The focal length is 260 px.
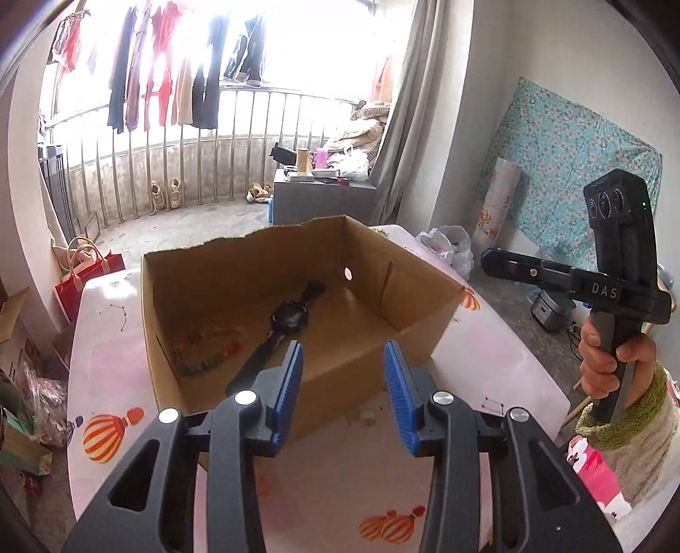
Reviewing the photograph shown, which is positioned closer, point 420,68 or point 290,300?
point 290,300

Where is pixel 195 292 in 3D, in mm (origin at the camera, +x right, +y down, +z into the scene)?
(-177, 7, 284)

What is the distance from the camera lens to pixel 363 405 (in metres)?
0.247

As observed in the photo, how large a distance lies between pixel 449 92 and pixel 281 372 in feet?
4.980

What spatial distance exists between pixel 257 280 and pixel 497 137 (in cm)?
187.1

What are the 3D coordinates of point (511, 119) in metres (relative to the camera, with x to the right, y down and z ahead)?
(1.150, -1.132, 1.226)

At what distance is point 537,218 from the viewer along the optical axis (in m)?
1.331

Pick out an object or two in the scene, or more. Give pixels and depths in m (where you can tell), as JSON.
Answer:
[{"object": "red bag", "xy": [92, 272]}, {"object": "open cardboard box", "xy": [426, 292], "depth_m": 0.291}, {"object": "pink table", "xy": [341, 488], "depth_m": 0.173}, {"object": "black watch", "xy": [291, 316], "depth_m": 0.320}, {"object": "coloured bead bracelet", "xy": [208, 356]}]

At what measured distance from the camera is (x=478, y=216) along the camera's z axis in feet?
5.236

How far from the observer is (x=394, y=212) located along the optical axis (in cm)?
155.5

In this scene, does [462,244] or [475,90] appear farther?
[462,244]

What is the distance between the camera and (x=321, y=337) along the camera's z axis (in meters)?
0.318

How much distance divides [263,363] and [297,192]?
115.7 cm

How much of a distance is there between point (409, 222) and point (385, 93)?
39.58 inches

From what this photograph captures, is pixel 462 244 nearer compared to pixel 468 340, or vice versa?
pixel 468 340

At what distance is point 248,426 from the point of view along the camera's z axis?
66 millimetres

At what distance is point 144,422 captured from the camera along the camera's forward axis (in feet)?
0.579

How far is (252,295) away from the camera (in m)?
0.343
